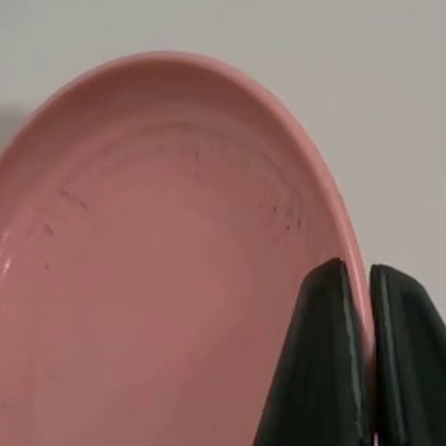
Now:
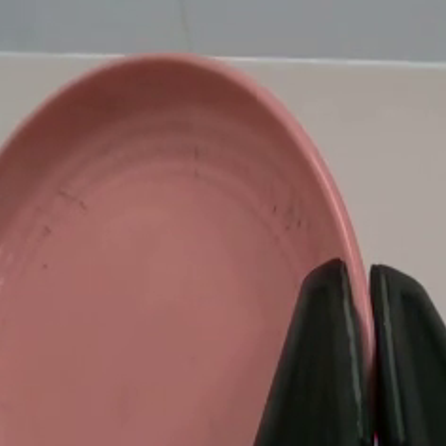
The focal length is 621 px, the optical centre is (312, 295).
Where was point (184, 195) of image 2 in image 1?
moved
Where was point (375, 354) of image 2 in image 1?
on the gripper
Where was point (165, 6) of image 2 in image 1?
out of view
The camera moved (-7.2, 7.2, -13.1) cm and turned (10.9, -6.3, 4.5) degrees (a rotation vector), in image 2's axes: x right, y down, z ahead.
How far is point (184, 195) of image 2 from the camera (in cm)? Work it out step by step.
Match in image 1: it moved, so can't triangulate
Depth by eye ≈ 17.4 cm
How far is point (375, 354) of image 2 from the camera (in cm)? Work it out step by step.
Match in image 1: it moves with the camera, so can't triangulate
Depth by eye ≈ 10.9 cm
